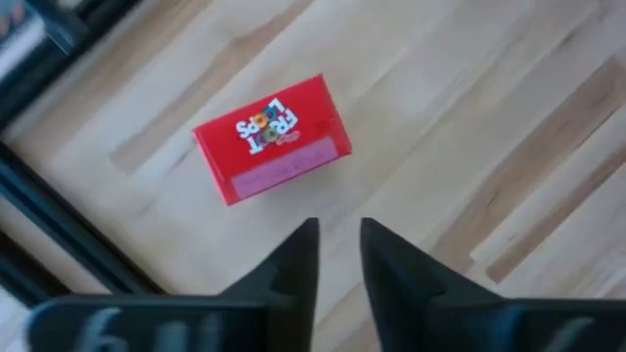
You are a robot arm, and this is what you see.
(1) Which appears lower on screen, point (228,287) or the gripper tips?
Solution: point (228,287)
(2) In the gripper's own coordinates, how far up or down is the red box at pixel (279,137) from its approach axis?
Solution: 2.1 cm up
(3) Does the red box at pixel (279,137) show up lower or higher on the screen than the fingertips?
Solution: higher
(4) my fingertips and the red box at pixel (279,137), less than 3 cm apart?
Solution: no
